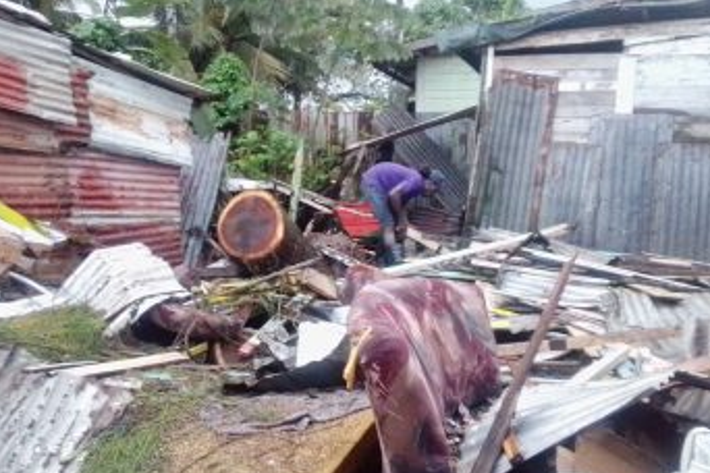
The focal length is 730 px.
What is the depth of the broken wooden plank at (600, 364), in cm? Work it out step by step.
Endpoints: (580, 382), (628, 346)
Physical size ≈ 30.2 cm
Apparent size = sqrt((628 - 580)^2 + (382 - 346)^2) = 60 px
Distance from the camera = focal length * physical size / apparent size = 730 * 30.2 / 60 = 367.4 cm
